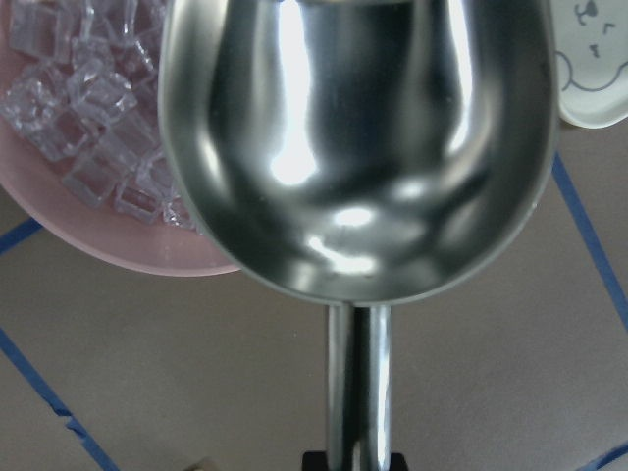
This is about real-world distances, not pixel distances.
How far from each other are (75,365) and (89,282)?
64 mm

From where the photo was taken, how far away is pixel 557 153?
0.318 m

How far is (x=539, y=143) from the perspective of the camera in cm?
13.0

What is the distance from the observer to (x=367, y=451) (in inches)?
4.43

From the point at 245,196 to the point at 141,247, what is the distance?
124mm

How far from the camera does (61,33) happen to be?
0.224 m

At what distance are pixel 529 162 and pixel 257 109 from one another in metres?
0.078

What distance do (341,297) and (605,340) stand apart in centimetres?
32.6

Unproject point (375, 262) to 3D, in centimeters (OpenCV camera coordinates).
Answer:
(1.6, 0.8, 12.3)

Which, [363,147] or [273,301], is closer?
[363,147]

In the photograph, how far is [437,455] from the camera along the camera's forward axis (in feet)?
1.184

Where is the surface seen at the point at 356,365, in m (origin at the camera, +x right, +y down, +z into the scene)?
(0.010, 0.032, 0.111)

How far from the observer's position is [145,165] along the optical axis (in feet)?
0.799

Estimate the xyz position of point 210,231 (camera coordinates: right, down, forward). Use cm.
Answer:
(-3.0, -0.1, 12.8)

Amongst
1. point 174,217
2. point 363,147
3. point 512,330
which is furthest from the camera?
point 512,330

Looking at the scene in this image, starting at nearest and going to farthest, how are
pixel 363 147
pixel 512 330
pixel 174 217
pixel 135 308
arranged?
pixel 363 147
pixel 174 217
pixel 135 308
pixel 512 330

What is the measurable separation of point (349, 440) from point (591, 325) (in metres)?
0.311

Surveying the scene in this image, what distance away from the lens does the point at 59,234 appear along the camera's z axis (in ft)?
0.681

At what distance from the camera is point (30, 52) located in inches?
8.69

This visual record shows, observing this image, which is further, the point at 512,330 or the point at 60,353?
the point at 512,330

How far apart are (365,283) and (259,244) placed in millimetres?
31

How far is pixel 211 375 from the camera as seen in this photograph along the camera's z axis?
1.095 ft

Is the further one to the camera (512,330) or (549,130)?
(512,330)
